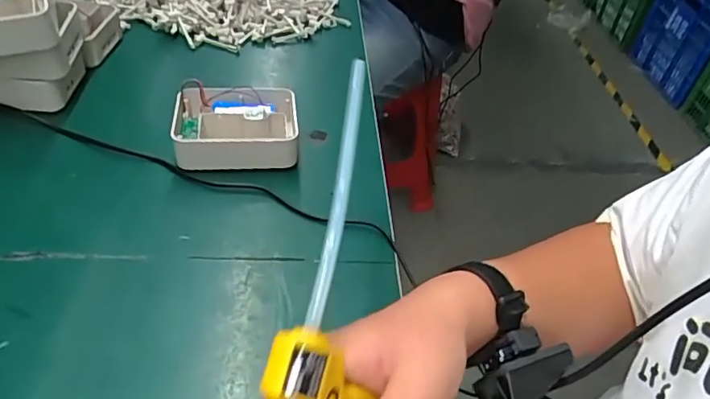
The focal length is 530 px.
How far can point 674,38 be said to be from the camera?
2174 mm

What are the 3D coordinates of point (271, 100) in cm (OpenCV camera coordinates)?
(-9.4, -11.1, 59.3)

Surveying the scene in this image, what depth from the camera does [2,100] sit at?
585mm

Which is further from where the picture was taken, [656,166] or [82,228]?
[656,166]

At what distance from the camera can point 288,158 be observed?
554 mm

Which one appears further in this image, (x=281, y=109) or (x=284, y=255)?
(x=281, y=109)

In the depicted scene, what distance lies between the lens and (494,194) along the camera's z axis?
183.5 centimetres

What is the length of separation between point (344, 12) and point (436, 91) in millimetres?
595

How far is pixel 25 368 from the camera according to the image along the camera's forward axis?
1.258 ft

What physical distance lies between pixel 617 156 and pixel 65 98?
1862 mm

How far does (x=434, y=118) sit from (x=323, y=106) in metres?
0.872

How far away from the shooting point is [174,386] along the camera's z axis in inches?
15.12

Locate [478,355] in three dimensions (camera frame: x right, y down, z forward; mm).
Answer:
(82, 104, 349)

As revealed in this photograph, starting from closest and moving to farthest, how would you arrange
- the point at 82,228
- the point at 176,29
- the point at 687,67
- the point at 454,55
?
the point at 82,228, the point at 176,29, the point at 454,55, the point at 687,67

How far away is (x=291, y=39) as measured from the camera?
2.519 feet

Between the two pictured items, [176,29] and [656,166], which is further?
[656,166]

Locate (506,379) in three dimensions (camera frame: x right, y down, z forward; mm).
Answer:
(91, 108, 316)

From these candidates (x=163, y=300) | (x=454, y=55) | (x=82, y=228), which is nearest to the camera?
(x=163, y=300)

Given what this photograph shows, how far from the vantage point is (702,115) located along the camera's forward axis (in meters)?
2.015

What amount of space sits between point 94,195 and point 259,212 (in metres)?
0.163

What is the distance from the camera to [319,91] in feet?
2.279

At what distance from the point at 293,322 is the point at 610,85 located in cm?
225.8

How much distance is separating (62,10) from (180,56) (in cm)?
15.6
